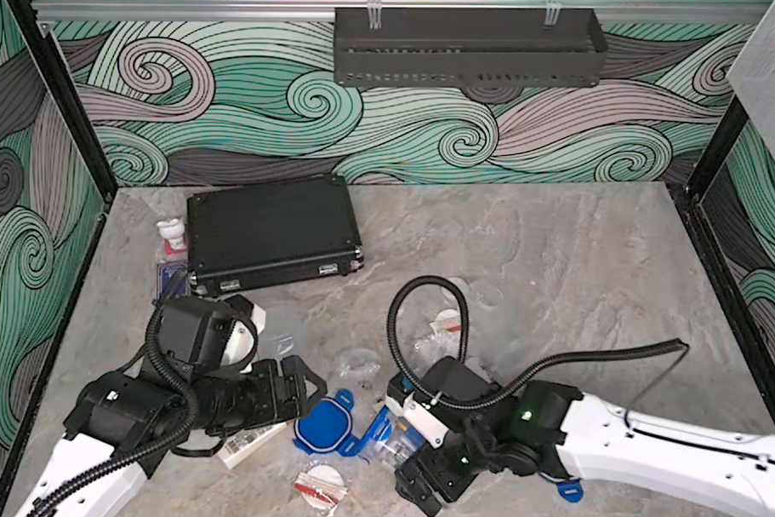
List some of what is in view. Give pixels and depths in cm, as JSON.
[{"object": "black ribbed case", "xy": [284, 232], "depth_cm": 108.0}, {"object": "round red white packet", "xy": [321, 486], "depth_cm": 86.0}, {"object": "white pink small bottle", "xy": [176, 250], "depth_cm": 110.8}]
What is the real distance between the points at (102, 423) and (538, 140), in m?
0.950
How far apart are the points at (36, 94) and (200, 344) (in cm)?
69.6
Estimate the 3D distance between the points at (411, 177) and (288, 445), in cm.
60.6
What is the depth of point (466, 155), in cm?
123.0
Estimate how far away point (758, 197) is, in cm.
109.4
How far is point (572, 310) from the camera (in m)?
1.053
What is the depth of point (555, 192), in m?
1.237
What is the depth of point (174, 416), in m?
0.517
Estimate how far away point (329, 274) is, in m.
1.075
